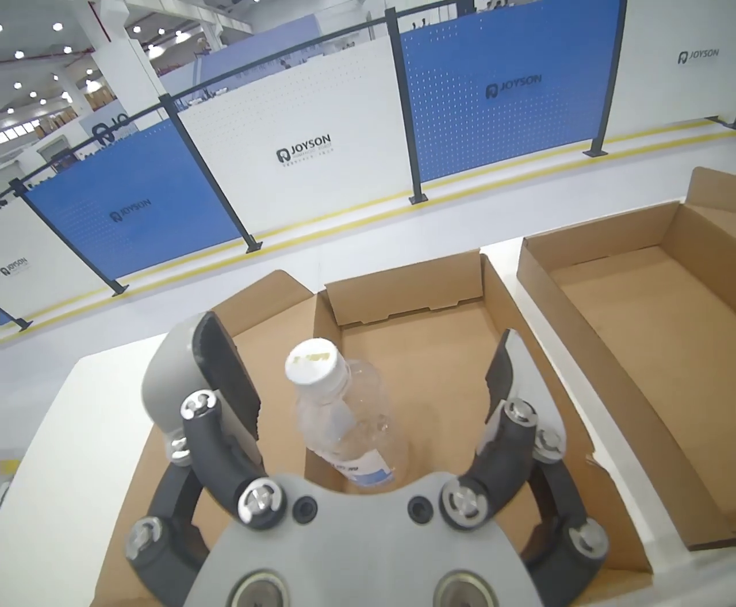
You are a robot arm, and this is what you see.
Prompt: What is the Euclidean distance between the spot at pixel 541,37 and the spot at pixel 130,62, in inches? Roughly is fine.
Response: 109 inches

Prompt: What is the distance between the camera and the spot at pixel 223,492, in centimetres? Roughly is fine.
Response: 7 centimetres

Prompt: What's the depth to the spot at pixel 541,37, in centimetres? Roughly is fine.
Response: 156 centimetres

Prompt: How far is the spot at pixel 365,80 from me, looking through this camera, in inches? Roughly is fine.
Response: 67 inches

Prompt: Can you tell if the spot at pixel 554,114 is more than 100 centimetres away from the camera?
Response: yes

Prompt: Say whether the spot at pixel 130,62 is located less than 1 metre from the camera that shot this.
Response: no

